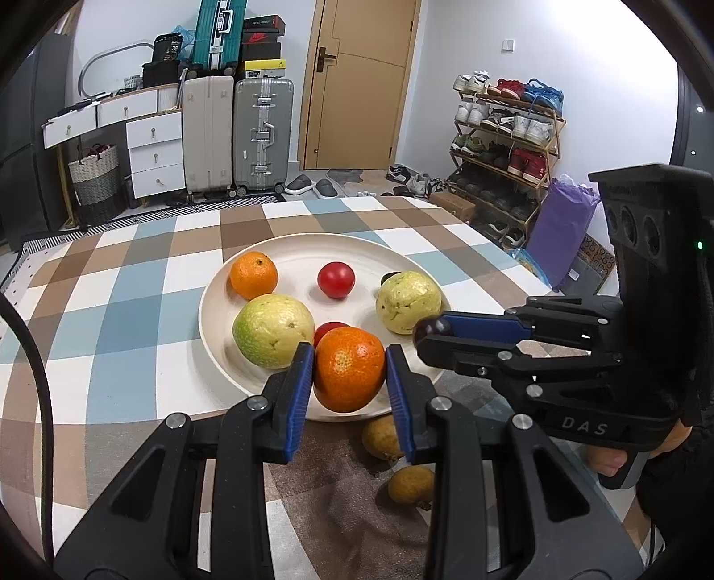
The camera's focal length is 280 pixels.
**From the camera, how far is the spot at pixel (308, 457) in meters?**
roughly 0.13 m

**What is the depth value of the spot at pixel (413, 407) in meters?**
roughly 0.08 m

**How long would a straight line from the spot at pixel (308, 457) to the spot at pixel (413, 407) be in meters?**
roughly 0.09 m

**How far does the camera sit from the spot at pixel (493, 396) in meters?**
roughly 0.18 m

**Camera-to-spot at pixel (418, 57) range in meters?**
roughly 2.12 m

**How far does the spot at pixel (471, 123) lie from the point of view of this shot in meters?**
roughly 1.48 m

